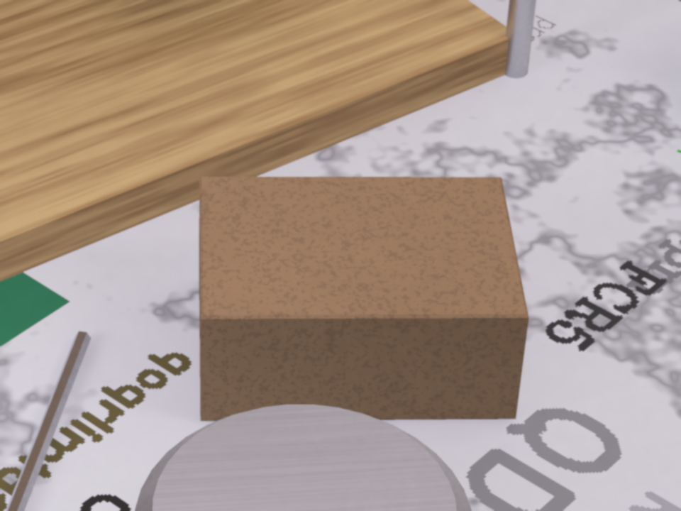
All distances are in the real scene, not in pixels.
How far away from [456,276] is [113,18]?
0.697 feet

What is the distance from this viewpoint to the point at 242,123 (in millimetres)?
740

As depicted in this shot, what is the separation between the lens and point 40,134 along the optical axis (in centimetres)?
73.0

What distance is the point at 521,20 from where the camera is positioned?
782mm

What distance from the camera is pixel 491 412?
2.128 feet

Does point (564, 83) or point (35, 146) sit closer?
point (35, 146)

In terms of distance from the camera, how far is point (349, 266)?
0.640m

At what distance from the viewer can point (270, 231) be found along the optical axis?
2.136ft

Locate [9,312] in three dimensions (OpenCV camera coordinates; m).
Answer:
(-0.105, 0.018, 0.681)

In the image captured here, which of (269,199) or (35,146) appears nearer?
(269,199)

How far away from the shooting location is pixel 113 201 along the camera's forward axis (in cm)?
70.5

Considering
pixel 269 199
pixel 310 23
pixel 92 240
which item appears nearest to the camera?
pixel 269 199

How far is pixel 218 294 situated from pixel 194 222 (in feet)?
0.321

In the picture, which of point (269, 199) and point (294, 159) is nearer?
point (269, 199)

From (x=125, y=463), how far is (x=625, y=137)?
0.241 meters

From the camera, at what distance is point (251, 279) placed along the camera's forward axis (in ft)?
2.077

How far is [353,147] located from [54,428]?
176 mm

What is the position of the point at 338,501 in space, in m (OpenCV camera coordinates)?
(0.000, 0.053, 0.467)

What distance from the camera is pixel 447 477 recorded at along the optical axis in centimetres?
47.4

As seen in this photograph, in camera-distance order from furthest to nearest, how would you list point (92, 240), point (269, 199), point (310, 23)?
point (310, 23) > point (92, 240) > point (269, 199)

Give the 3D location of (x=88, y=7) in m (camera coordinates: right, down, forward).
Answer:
(-0.093, -0.092, 0.794)

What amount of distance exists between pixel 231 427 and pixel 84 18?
336 millimetres
